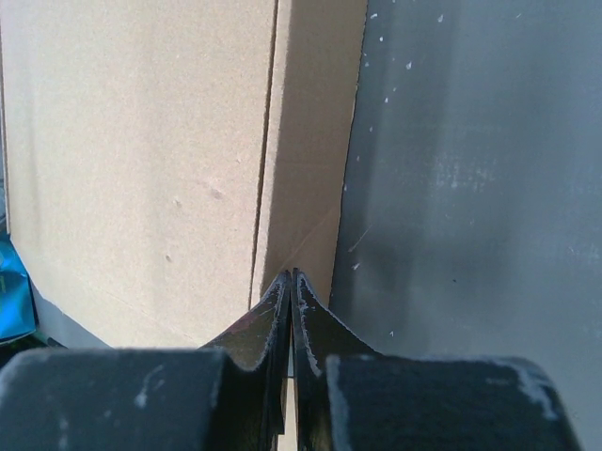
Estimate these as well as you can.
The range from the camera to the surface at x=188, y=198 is 17.6 cm.
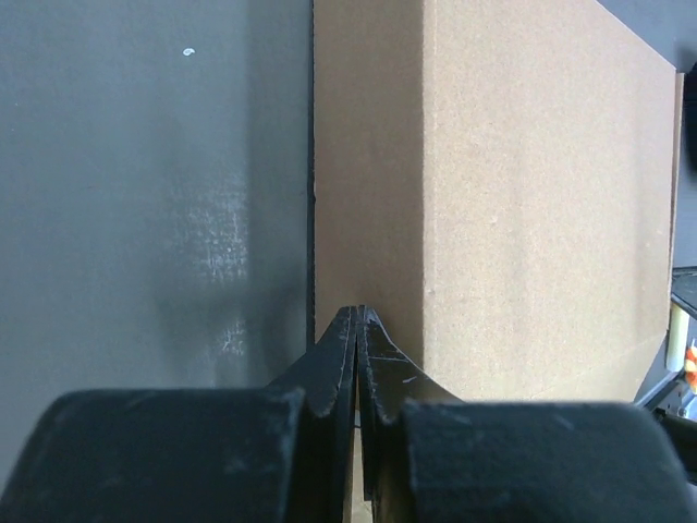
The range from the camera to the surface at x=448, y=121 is 15.1 cm.
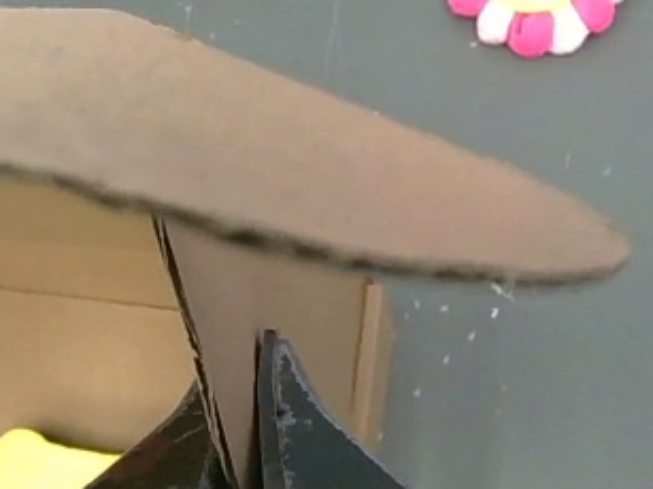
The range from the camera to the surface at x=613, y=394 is 29.1 cm.
